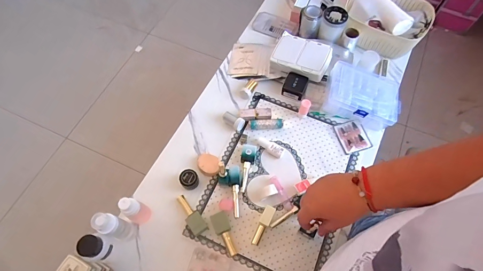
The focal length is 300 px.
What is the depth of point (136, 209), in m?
0.571
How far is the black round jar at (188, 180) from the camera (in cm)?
65.6
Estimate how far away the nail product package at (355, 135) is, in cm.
71.1
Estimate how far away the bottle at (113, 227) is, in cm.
56.8
